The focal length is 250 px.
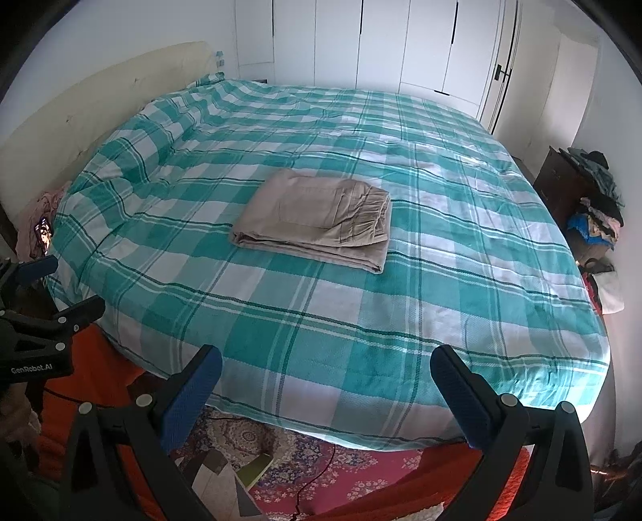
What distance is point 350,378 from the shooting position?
11.96 inches

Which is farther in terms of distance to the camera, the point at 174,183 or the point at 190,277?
the point at 174,183

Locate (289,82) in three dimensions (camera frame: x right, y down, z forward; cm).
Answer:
(-33.7, -179.7, 176.8)

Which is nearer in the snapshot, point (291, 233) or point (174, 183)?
point (291, 233)

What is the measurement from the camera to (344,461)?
1.933 feet

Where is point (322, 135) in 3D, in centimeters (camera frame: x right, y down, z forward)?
(-1.1, -49.6, 77.5)

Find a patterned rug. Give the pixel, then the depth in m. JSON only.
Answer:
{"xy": [280, 453], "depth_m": 0.596}

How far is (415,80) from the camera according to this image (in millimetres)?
1557

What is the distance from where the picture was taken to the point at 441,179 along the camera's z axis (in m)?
0.627

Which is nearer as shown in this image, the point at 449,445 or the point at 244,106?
the point at 449,445

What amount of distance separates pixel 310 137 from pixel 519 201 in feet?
2.427

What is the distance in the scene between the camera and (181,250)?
17.83 inches

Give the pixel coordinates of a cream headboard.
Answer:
[80, 104]

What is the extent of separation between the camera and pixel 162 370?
33.2 cm

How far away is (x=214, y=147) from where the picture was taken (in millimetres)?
725

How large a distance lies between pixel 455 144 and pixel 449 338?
33.53 inches

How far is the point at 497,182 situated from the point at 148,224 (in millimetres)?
1073

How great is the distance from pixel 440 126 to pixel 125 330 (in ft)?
4.434

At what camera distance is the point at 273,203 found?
516 millimetres
